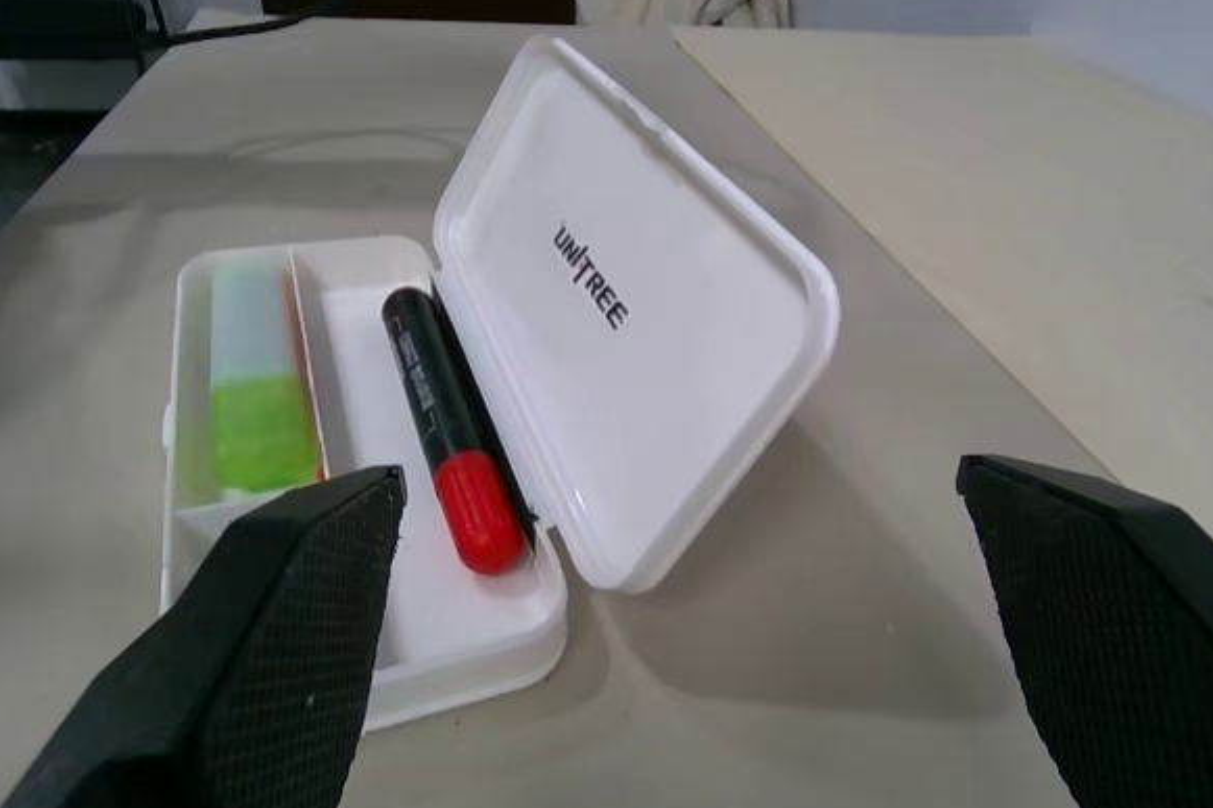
Operator: Would a coin placed midway between the red marker at pixel (468,479) and the green marker at pixel (264,433) be on the right of the green marker at pixel (264,433) in the photo?
Robot: yes
Operator: If the red marker at pixel (468,479) is nudged a bit to the right in the camera view, does the horizontal gap between it and the green marker at pixel (264,433) shrink?
Robot: no
